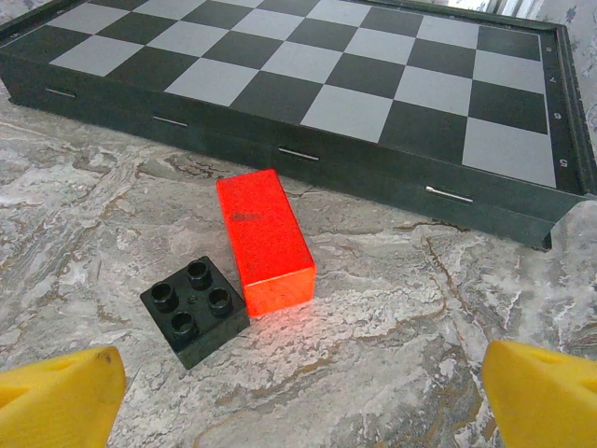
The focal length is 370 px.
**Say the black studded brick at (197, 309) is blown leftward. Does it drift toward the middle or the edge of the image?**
The edge.

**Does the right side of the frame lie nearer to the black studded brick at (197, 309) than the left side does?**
No.

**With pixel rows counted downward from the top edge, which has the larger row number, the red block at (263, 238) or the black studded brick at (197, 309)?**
The black studded brick.

